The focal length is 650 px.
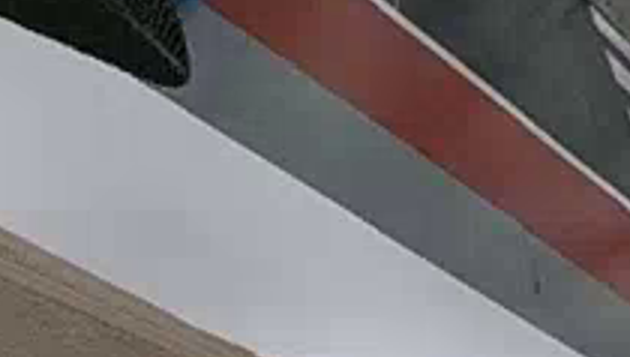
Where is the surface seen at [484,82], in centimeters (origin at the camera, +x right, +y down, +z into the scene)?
(84.5, -48.0, 319.0)

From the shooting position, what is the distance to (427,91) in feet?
8.932

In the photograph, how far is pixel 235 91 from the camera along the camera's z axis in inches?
76.42

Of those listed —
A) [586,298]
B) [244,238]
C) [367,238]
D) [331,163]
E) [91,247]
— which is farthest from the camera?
[586,298]

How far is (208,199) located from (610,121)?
4.273 m

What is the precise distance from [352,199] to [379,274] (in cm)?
145.7

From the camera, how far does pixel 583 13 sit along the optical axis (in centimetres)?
565.3

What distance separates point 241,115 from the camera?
1.881 meters

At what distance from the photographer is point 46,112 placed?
0.409m

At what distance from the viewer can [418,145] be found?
93.91 inches

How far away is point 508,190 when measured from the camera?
2.600 m

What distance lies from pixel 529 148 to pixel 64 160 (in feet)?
9.409

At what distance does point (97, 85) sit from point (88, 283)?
0.148m

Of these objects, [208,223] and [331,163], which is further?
[331,163]

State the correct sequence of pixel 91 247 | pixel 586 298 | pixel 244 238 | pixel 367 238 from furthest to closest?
pixel 586 298
pixel 367 238
pixel 244 238
pixel 91 247

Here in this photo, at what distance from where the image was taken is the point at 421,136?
2439 mm

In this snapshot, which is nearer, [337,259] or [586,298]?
[337,259]

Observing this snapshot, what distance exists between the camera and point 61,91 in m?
0.426

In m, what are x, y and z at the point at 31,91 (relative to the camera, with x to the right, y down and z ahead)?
(-0.159, -0.048, 0.413)

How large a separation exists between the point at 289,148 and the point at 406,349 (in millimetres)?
1493

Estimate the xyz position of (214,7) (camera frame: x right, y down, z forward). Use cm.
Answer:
(-29.6, -52.5, 215.0)

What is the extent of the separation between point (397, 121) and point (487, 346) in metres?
1.935
